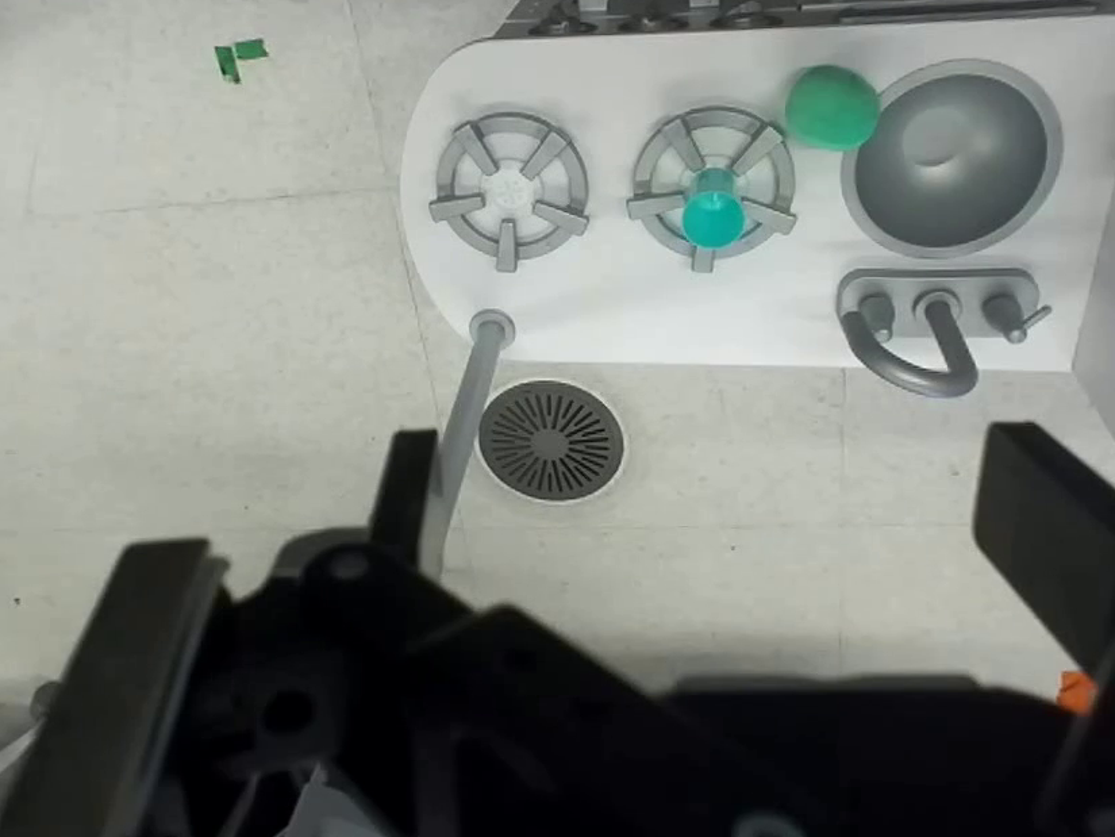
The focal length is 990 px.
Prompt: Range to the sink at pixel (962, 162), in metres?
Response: 0.809 m.

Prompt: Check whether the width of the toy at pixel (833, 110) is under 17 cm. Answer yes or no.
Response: Yes.

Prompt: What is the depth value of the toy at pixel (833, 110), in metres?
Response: 0.762 m.

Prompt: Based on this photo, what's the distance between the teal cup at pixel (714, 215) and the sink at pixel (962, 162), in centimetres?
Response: 20.5 cm.

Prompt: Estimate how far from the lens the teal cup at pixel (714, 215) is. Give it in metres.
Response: 0.819 m.

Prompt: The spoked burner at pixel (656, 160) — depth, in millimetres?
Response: 838 mm.

